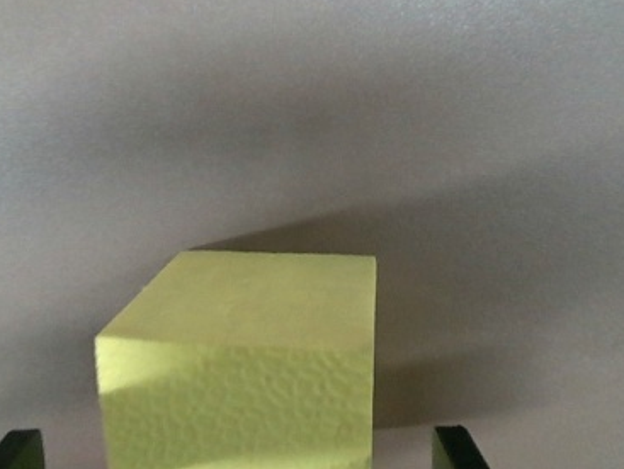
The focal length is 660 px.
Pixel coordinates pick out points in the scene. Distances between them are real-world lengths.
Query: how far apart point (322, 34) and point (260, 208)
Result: 5.3 cm
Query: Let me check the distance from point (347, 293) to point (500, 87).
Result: 7.1 cm
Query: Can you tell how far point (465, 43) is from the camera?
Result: 17.6 cm
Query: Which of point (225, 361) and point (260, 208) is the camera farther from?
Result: point (260, 208)
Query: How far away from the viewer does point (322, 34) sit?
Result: 17.9 cm
